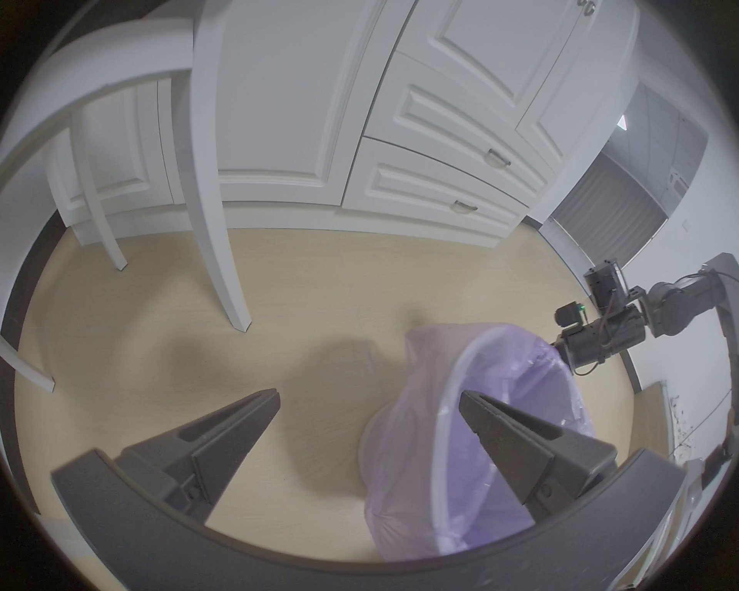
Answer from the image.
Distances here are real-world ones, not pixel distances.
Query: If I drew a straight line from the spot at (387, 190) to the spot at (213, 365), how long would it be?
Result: about 532 mm
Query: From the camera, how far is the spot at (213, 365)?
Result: about 264 mm
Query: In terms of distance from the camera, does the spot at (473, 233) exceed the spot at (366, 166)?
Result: yes
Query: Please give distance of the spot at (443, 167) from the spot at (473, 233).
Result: about 376 mm
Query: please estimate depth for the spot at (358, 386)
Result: about 328 mm
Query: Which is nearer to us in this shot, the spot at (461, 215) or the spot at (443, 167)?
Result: the spot at (443, 167)
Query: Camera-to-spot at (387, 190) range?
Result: about 477 mm
